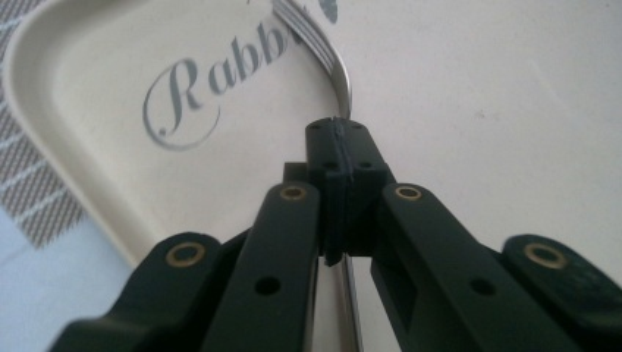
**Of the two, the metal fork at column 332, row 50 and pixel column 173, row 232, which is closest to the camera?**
pixel column 173, row 232

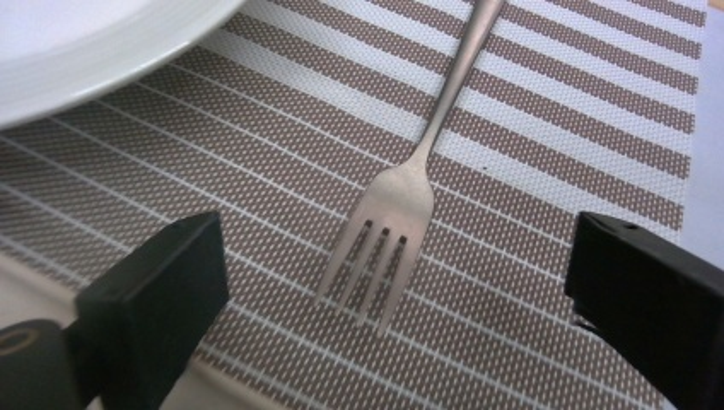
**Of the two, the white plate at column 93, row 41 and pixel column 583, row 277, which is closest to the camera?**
pixel column 583, row 277

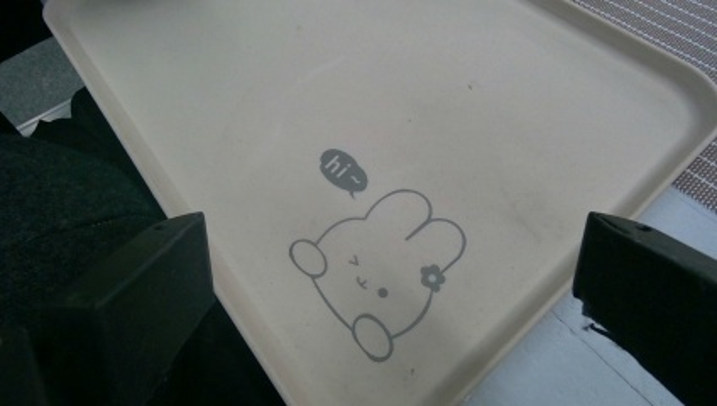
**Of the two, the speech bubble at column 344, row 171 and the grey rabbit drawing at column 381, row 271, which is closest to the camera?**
grey rabbit drawing

